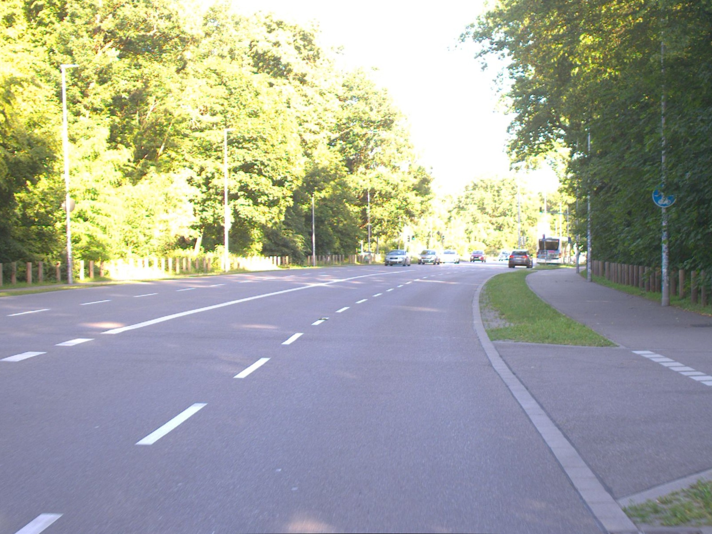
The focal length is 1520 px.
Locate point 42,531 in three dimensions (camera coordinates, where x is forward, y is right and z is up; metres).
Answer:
(8.13, -1.67, -1.40)

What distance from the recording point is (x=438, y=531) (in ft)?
27.3

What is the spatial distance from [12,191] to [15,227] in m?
8.43

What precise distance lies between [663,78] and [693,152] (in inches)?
78.5

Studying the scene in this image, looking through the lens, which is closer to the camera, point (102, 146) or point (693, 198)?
point (693, 198)

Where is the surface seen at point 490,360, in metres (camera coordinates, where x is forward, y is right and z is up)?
(20.44, 1.80, -1.25)

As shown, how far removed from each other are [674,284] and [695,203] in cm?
1019

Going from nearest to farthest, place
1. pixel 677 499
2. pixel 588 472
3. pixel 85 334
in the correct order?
pixel 677 499 < pixel 588 472 < pixel 85 334

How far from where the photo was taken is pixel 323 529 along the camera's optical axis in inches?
328

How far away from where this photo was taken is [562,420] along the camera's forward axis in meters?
13.6

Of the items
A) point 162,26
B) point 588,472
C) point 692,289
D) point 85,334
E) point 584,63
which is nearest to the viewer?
point 588,472

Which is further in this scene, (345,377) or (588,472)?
(345,377)

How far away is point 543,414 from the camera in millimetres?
14043

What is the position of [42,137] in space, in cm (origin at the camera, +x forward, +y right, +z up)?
(4632, -952, 392)

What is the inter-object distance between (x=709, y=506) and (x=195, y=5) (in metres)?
67.0

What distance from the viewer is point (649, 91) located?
43.7m

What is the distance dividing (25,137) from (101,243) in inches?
814

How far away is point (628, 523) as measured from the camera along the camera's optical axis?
28.2ft

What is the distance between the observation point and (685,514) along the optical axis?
8.71m

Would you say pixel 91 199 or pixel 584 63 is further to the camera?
pixel 91 199

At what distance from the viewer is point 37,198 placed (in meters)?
56.9

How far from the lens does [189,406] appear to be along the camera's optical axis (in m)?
14.2

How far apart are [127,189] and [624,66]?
32.0 metres
